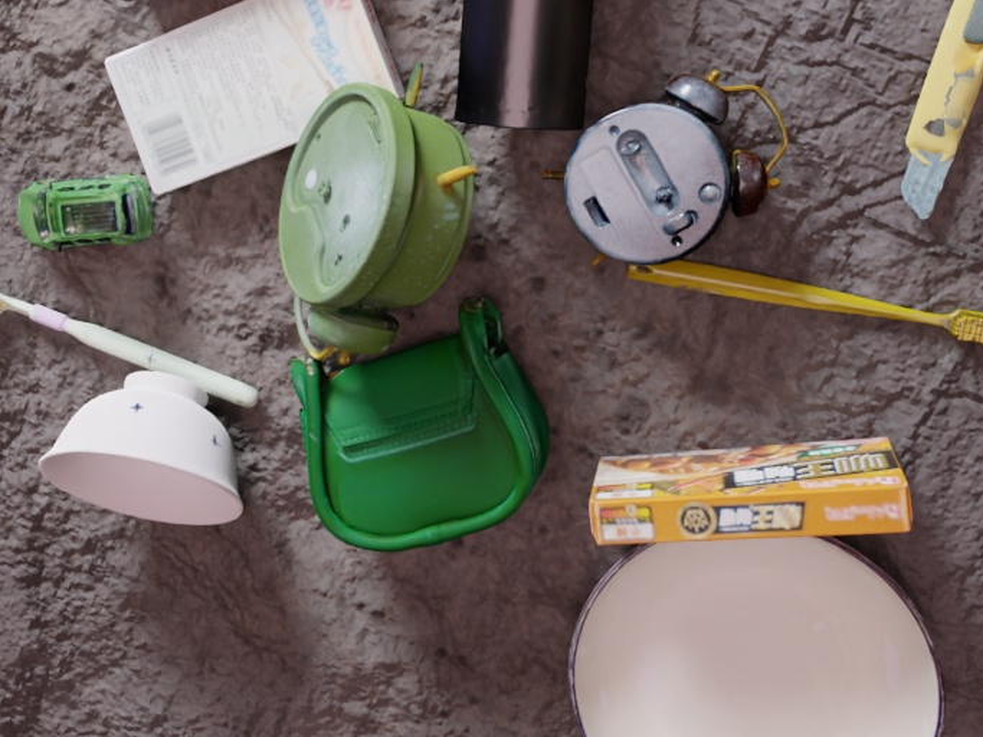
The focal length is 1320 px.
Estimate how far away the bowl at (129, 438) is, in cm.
76.4
